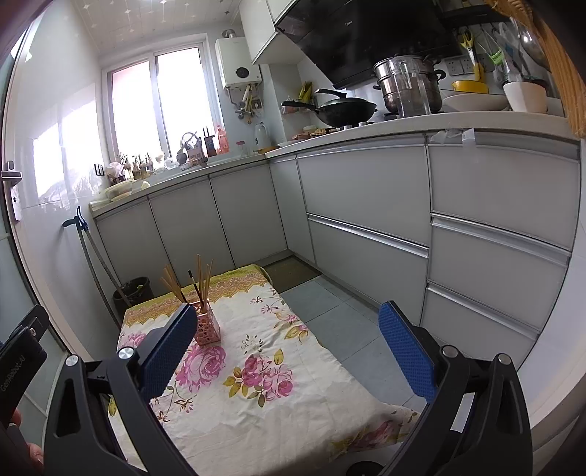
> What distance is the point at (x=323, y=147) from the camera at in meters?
The depth is 0.865 metres.
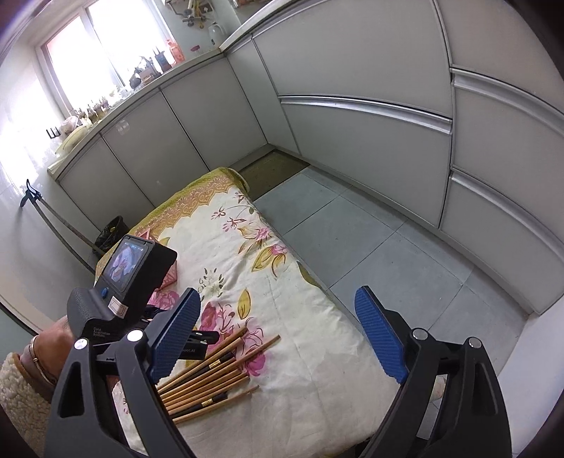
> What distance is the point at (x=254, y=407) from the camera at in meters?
The depth is 0.200 metres.
